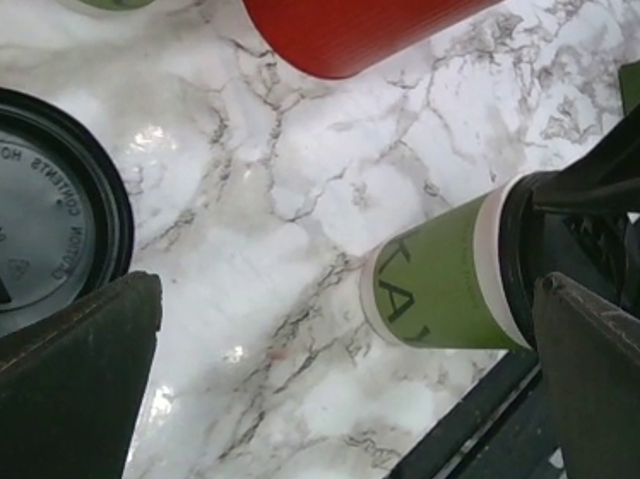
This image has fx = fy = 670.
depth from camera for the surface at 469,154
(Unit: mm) 458 millimeters
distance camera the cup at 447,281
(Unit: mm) 316 millimeters
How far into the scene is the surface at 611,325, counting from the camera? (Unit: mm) 105 millimeters
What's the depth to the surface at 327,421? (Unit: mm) 351 millimeters
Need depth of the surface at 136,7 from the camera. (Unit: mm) 299 millimeters
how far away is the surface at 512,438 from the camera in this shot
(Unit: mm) 443 millimeters
